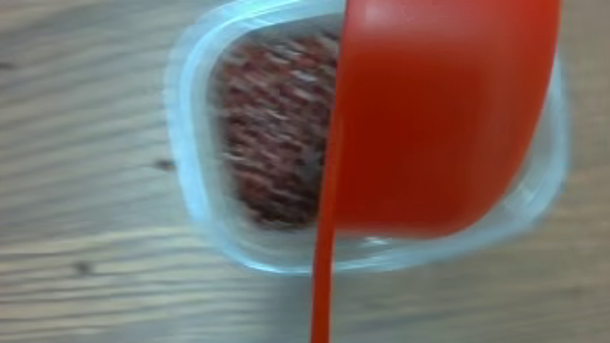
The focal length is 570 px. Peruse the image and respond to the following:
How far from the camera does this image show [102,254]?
313mm

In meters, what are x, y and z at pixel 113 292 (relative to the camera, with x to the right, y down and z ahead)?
(-0.105, 0.067, 0.315)

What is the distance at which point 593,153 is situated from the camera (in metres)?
0.306

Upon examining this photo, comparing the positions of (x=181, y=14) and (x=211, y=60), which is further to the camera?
(x=181, y=14)

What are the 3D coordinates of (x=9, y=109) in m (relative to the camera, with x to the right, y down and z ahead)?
(-0.153, -0.032, 0.305)

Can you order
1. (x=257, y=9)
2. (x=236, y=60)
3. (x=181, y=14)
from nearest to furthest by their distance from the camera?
(x=257, y=9)
(x=236, y=60)
(x=181, y=14)

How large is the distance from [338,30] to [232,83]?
0.178 feet

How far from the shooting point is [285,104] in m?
0.270

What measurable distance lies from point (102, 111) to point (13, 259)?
0.095 m

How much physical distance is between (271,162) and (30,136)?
0.134 m

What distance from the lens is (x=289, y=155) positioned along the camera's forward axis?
271mm

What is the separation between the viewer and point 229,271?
314 mm

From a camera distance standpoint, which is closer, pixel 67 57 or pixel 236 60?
pixel 236 60

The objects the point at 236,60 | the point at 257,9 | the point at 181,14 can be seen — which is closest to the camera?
the point at 257,9

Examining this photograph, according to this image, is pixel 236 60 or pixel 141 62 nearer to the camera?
pixel 236 60

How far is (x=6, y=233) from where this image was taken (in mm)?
312

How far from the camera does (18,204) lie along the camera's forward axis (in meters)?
0.310

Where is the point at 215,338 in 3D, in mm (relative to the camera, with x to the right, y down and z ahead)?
(-50, 94, 318)

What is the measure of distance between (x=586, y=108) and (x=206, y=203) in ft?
0.687

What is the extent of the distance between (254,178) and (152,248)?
8.2 centimetres

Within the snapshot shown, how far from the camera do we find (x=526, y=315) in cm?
31.6

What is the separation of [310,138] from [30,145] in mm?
151

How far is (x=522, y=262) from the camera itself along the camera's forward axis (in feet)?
1.026
